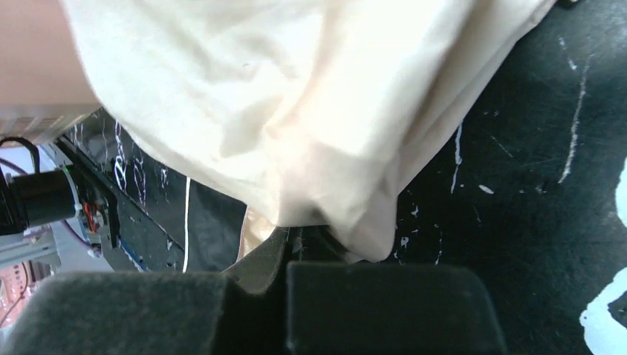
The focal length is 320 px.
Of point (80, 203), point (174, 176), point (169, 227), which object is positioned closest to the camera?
point (174, 176)

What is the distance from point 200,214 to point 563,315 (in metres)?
0.199

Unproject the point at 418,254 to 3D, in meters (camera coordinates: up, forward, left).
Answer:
(-0.029, 0.120, -0.039)

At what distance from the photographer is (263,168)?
0.112 m

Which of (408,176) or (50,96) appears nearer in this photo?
(408,176)

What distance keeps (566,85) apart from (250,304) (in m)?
0.094

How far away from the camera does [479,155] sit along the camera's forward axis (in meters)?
0.100

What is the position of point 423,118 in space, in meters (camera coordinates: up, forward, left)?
(0.018, 0.097, -0.033)

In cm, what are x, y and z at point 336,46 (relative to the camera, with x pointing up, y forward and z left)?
(3.8, 9.3, -0.7)

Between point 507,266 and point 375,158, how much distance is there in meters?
0.055

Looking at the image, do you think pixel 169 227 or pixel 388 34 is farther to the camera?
pixel 169 227

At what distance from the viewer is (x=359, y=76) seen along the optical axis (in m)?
0.090

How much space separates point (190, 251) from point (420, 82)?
0.707ft

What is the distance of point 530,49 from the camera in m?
0.086

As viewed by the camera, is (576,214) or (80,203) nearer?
(576,214)

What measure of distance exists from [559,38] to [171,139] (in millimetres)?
125

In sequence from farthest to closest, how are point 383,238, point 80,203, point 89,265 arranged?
point 89,265 → point 80,203 → point 383,238

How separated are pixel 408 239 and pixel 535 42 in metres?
0.073

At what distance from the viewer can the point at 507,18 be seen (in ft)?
0.273

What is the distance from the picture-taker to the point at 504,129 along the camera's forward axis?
94 mm

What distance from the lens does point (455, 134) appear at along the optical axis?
4.07 inches

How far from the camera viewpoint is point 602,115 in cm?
7.9

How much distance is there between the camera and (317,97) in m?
0.099
